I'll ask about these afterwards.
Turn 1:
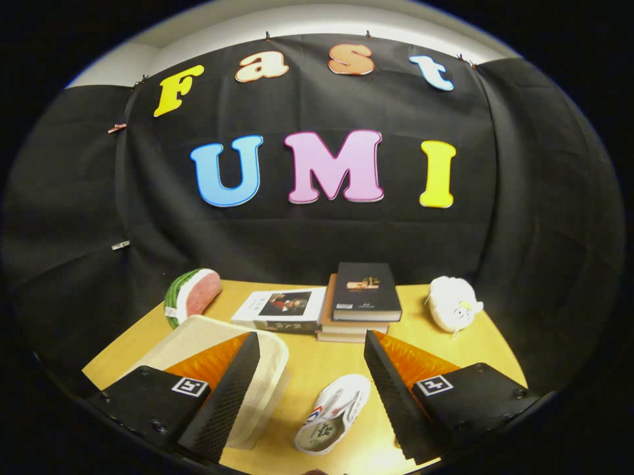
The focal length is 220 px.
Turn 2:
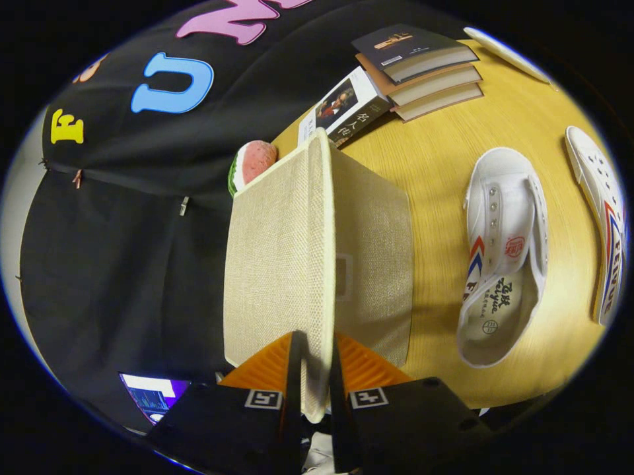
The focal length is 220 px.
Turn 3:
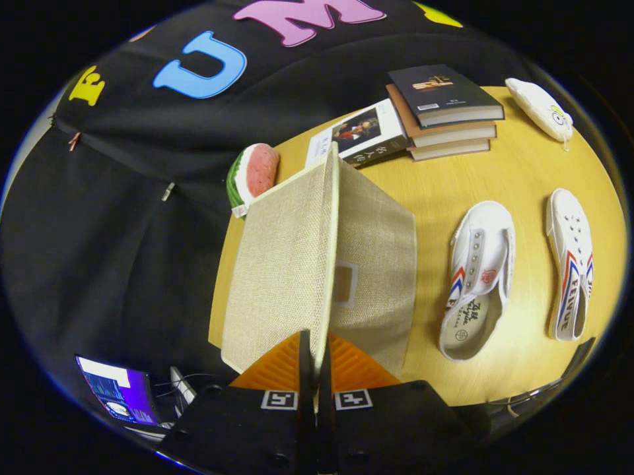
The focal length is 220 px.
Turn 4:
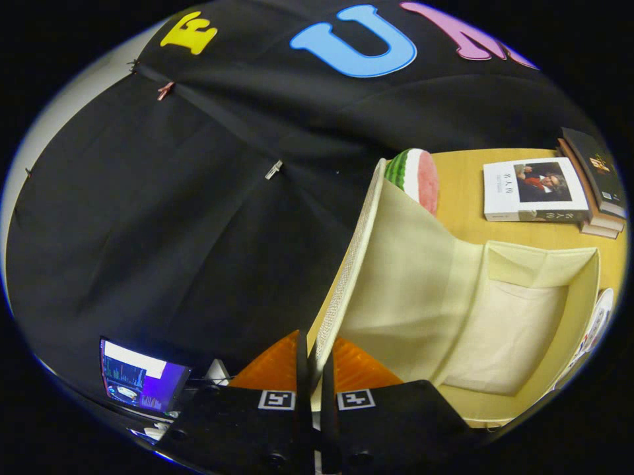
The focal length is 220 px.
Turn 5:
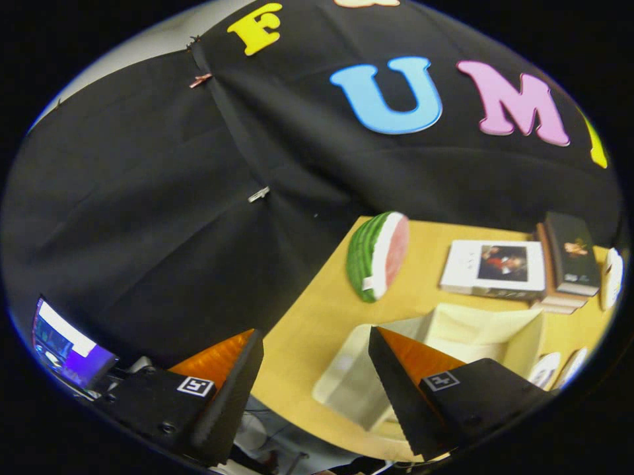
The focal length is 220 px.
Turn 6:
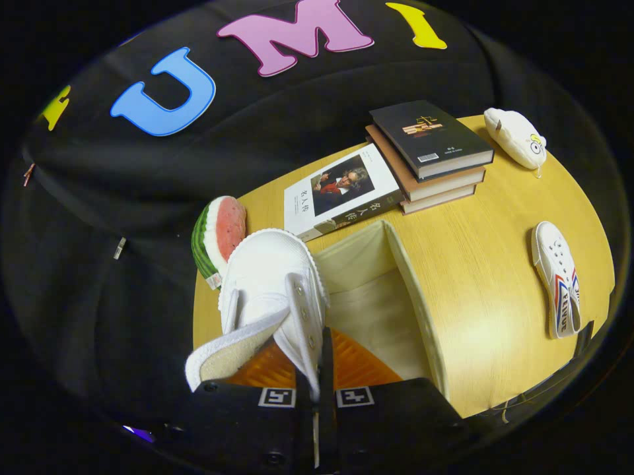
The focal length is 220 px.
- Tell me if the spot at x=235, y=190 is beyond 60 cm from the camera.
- Yes.
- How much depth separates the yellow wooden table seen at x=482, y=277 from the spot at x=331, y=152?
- 42.5 cm.
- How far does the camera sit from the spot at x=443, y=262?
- 33.5 cm.
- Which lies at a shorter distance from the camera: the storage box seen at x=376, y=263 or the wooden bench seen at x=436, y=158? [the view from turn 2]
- The storage box.
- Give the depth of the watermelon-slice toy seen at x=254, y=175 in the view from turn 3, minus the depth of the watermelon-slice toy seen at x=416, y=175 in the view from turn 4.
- 11.2 cm.
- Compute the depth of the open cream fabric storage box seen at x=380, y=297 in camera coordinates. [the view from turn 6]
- 34.4 cm.
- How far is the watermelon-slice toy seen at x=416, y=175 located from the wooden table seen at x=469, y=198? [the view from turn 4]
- 16.8 cm.
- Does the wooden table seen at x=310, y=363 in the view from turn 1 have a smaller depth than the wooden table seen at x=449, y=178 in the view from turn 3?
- No.
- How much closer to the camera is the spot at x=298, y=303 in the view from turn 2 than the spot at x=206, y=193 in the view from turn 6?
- 58.2 cm.
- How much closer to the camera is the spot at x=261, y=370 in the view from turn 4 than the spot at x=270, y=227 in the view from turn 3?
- 14.0 cm.
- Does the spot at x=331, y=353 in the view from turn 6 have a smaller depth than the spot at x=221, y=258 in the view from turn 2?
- Yes.
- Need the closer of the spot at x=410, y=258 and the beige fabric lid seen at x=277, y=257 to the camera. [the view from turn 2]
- The beige fabric lid seen at x=277, y=257.
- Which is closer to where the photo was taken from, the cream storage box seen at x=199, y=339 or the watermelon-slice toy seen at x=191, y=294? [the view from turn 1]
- The cream storage box.
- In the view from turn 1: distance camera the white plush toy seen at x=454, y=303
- 46.2 cm.
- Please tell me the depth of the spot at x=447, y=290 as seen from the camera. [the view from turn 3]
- 27.1 cm.
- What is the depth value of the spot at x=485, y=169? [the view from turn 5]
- 51.1 cm.
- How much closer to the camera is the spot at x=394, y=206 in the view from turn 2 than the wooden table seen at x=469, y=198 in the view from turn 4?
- 20.5 cm.
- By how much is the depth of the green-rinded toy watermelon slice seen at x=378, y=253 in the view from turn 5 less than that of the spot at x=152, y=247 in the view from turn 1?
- 35.6 cm.
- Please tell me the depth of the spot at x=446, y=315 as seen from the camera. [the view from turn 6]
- 29.0 cm.
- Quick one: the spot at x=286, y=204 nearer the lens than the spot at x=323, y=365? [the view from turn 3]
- No.
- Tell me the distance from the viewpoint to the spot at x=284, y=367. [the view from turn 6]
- 8.5 cm.
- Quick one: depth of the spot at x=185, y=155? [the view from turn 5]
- 64.4 cm.
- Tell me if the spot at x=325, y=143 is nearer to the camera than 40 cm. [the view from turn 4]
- No.
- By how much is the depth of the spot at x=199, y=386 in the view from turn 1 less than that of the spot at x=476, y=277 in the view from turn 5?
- 34.2 cm.
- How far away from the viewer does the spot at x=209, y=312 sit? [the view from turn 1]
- 63.8 cm.
